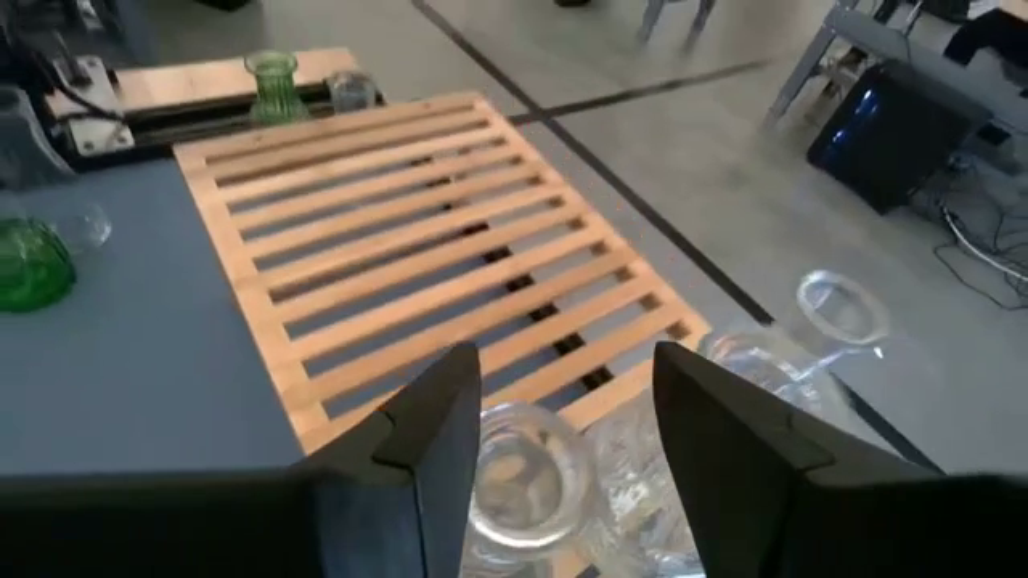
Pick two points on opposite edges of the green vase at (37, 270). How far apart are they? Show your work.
Actual size ≈ 7.5 cm
Edge pixels: (37, 220), (37, 309)
Apparent size = 309 - 220 = 89 px
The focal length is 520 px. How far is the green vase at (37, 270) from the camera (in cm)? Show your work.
Depth = focal length * actual size / apparent size = 520 * 7.5 / 89 = 43.8 cm
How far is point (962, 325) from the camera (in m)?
1.947
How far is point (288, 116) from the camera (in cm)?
54.3
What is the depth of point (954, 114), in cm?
196.9
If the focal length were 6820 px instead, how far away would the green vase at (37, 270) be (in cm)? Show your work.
Depth = focal length * actual size / apparent size = 6820 * 7.5 / 89 = 574.7 cm
